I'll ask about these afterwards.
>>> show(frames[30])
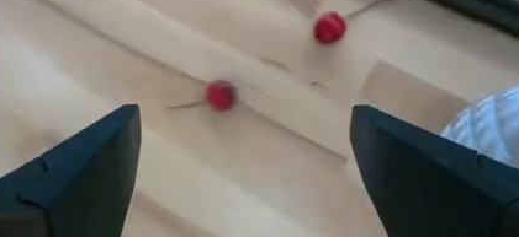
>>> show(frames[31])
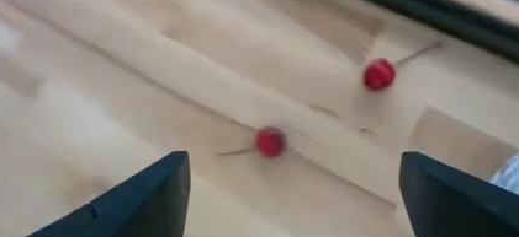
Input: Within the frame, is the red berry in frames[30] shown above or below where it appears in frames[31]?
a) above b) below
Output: a)
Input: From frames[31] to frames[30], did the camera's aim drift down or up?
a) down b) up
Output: a)
